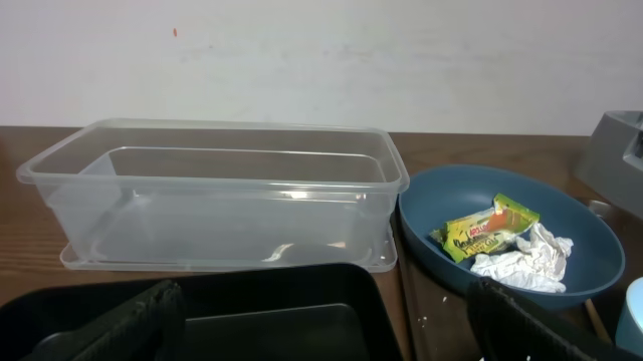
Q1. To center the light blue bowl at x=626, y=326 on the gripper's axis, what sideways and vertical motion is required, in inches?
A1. right: 8.8 and down: 5.0

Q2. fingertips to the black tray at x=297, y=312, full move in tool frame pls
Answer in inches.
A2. left: 0.9, down: 5.9 and forward: 5.1

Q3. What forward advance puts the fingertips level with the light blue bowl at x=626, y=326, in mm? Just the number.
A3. 96

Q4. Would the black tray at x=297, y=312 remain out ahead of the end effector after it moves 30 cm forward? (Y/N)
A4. N

